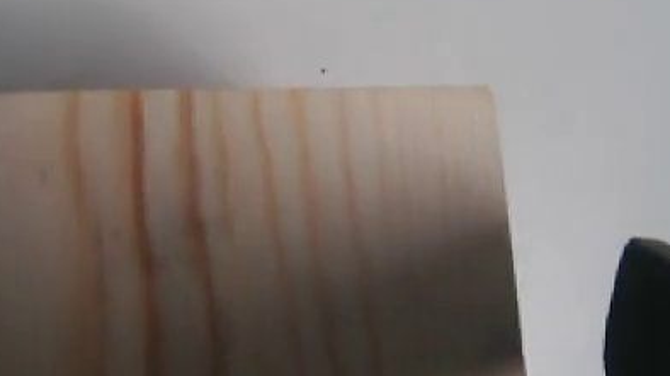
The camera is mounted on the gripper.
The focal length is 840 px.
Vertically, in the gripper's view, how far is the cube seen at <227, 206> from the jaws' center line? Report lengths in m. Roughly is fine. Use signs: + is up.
0.02
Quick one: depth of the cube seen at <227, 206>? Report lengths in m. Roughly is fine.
0.11
